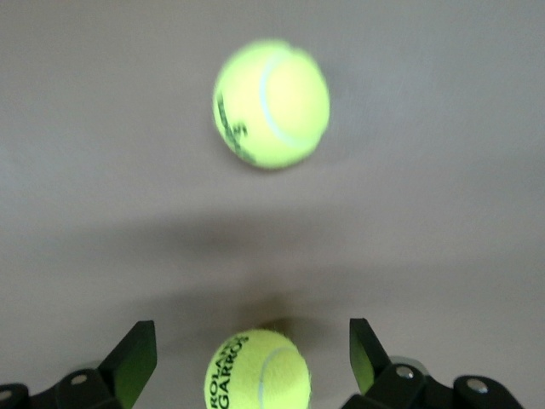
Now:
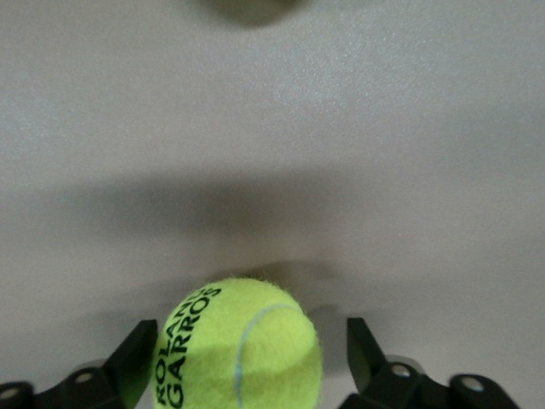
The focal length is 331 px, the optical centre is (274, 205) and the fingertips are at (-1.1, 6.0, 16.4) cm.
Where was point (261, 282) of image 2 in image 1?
[273, 332]
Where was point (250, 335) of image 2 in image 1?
[267, 366]
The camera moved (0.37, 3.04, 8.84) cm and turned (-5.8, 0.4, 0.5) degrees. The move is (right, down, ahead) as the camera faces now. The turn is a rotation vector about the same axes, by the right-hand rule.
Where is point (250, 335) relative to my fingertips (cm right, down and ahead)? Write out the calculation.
Same point in image 1: (267, 366)
Lens distortion: small
With the camera's turn undone = (267, 366) rotated by (5.8, -0.4, -0.5) degrees = (266, 326)
Shift in x = 266 - 250 = 16 px
Pixels from centre = 266 - 274 = -8 px
Depth = (focal length · move right - pixels from centre · move ahead) / shift = (331 · 0.37 - (-8) · 8.84) / 16 = (122.47 - (-70.72)) / 16 = 193.19 / 16 = 12.1 cm
Right of the camera = (x - centre x) · depth / focal length = (250 - 274) · 12.1 / 331 = -0.9 cm
Down from the camera = (y - centre y) · depth / focal length = (335 - 205) · 12.1 / 331 = 4.8 cm
Offset = (right, down, depth) - fingertips = (-0.9, 4.8, 12.1) - (-1.1, 6.0, 16.4) = (0.2, -1.2, -4.3) cm
Would closing now pinch that exact spot? maybe
